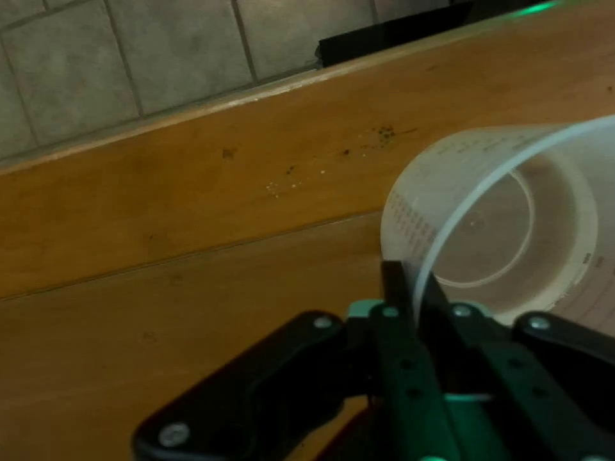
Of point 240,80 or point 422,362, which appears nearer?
point 422,362

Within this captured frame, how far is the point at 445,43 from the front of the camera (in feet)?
0.835

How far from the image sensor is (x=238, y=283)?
0.992 feet

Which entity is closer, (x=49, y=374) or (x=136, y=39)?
(x=49, y=374)

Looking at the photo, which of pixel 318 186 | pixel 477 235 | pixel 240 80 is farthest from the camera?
pixel 240 80

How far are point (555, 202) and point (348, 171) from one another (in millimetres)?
111

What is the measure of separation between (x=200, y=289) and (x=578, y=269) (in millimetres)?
217

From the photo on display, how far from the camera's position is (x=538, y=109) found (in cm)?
25.2

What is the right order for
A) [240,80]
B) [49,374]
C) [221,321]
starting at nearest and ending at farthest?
1. [221,321]
2. [49,374]
3. [240,80]

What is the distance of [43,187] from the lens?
31.3cm

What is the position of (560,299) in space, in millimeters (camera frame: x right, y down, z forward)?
(116, 32, 211)

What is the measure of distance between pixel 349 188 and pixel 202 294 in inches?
4.66

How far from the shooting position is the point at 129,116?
1197mm

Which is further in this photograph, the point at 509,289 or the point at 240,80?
the point at 240,80

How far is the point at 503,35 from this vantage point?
0.815 ft

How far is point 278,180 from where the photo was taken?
284 mm

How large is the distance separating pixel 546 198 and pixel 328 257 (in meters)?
0.126

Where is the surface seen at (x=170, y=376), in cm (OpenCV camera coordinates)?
(-9.4, 10.1, 32.6)

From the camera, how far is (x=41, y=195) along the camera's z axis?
0.314 metres

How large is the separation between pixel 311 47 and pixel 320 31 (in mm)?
39

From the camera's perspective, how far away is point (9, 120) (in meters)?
1.260

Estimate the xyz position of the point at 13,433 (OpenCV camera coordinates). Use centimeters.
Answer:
(-22.1, 15.3, 36.0)

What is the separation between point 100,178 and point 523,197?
0.251 meters
